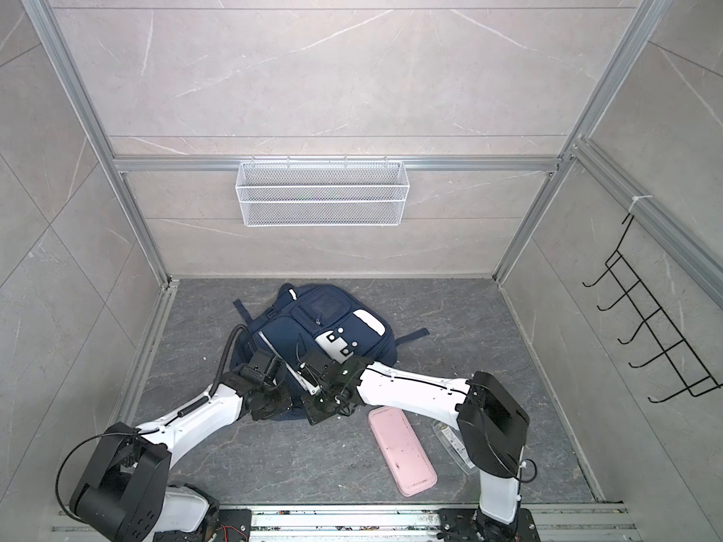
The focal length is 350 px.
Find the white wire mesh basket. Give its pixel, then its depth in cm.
(376, 196), 90.6 cm
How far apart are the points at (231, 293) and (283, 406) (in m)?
0.534
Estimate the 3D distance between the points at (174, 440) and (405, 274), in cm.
99.8
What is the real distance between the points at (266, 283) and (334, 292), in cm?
25.6
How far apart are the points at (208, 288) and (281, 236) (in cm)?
31.7
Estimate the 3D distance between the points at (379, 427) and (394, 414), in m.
0.051
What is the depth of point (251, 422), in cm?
90.4
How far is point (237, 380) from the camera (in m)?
0.648
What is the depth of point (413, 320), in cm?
112.2
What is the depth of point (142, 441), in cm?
46.0
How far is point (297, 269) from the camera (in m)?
1.245
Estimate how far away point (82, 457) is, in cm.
43.0
